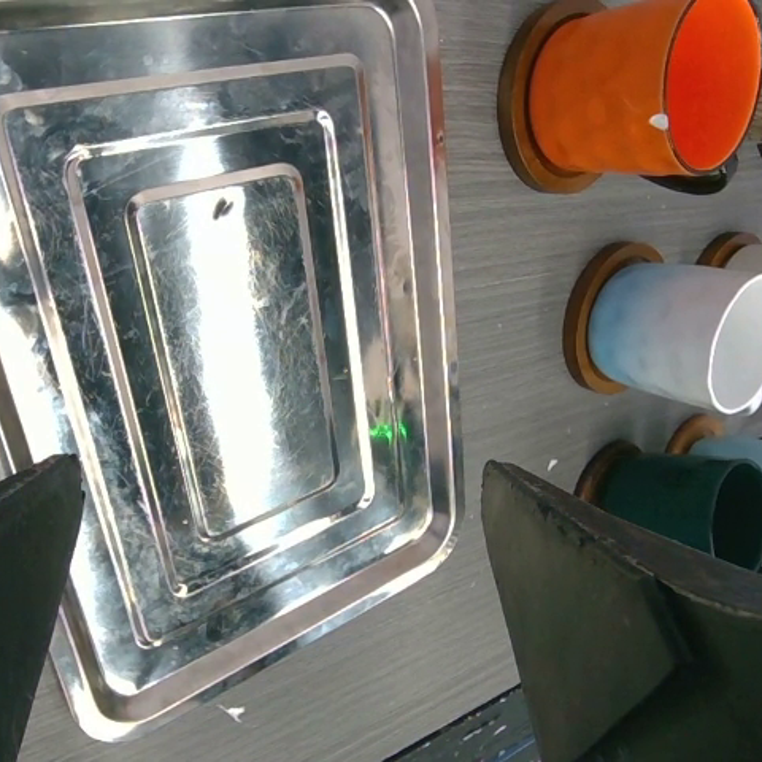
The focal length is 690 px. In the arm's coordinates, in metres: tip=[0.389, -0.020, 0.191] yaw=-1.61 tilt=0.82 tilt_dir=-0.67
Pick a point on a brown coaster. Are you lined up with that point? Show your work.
Brown coaster: pixel (545, 178)
Where the gripper would land if lowered vertically: (69, 345)
Offset right in the picture ≈ 0.281 m
Offset up in the picture ≈ 0.075 m
Picture right, in the arm's axes = (cos(yaw), sin(yaw)) = (cos(-1.61), sin(-1.61)) = (-0.039, -0.999)
Picture up, in the arm's axes = (-sin(yaw), cos(yaw)) = (0.999, -0.039)
Move = offset right × picture right + offset up × picture up = 0.281 × (-0.039, -0.999) + 0.075 × (0.999, -0.039) = (0.064, -0.284) m
Target = tip + move = (0.389, -0.020) + (0.064, -0.284) = (0.453, -0.304) m
Distance to move = √(0.064² + (-0.284)²) = 0.291 m
Lined up (within 0.02 m)? 0.291 ≥ 0.02, so no
